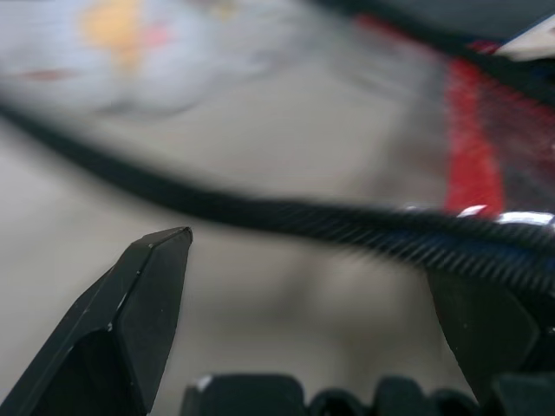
the spot at (170, 118) depth value (inches): 6
depth to the spot at (173, 250) (inches): 3
the spot at (530, 341) observed depth (inches): 2
farther from viewpoint the spot at (334, 345) vs the spot at (506, 307): spot at (334, 345)
the spot at (64, 352) depth estimate (inches): 2
